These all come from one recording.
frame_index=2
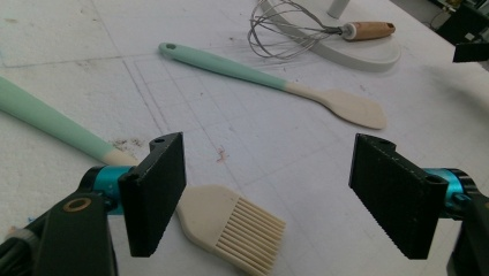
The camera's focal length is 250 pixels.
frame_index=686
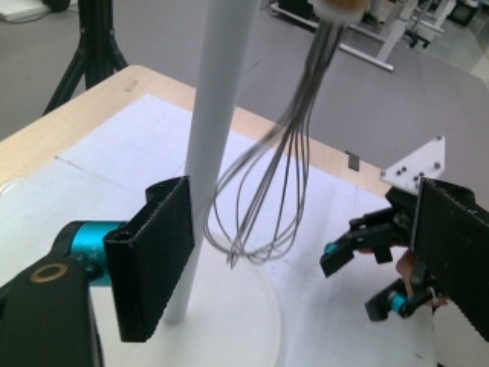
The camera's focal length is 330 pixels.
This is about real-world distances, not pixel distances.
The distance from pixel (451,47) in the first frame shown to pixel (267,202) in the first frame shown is 55.1 cm.
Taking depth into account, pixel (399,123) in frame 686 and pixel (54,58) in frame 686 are 200.8 cm apart.
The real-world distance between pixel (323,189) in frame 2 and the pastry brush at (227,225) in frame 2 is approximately 7.4 cm.
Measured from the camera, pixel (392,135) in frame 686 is 198.5 cm away.
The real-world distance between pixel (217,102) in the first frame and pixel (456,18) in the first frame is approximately 325.5 cm.
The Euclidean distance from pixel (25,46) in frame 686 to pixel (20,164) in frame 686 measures 160.7 cm.
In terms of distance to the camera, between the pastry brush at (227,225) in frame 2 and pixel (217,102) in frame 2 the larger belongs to pixel (217,102) in frame 2.
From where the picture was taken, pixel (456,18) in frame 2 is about 241.7 cm away.
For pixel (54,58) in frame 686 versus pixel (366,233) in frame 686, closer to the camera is pixel (366,233) in frame 686.
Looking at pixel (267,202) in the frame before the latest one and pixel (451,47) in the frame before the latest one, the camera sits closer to pixel (267,202) in the frame before the latest one.
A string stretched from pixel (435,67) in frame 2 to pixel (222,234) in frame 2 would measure 42.6 cm.
